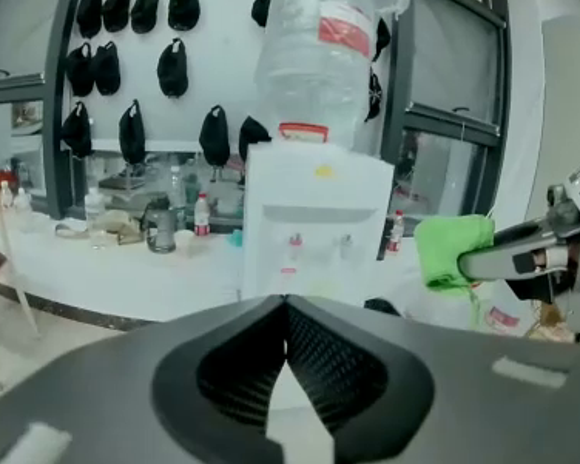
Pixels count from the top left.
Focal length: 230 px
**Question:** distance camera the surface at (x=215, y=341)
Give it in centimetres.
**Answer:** Somewhere near 7.1 cm.

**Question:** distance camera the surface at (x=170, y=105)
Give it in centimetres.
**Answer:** Somewhere near 85.3 cm.

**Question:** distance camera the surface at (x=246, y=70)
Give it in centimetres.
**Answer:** Somewhere near 84.1 cm.

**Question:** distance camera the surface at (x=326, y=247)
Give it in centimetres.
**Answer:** Somewhere near 51.1 cm.

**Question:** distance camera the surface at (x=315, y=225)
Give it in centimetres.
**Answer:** Somewhere near 48.4 cm.

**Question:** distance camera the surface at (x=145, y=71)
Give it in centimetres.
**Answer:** Somewhere near 76.7 cm.

